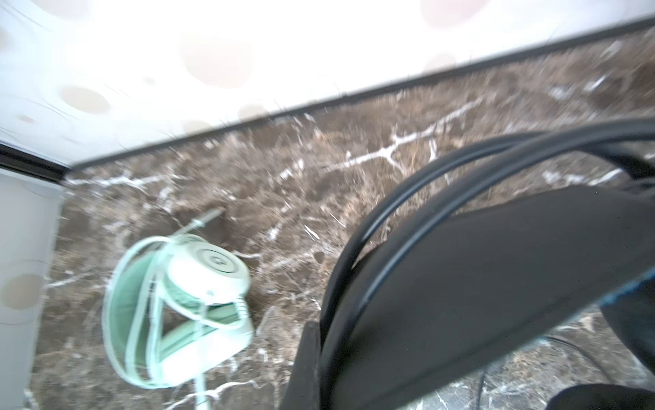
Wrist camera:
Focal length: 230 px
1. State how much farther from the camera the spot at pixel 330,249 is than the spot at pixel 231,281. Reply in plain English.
Something like 2.4 in.
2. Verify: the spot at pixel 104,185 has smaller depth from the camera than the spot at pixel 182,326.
no
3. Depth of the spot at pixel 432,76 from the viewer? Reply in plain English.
Roughly 15.1 in.
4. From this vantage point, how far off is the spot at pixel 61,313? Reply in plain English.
It's 14.8 in away.
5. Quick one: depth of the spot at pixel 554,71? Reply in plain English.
Approximately 13.4 in.
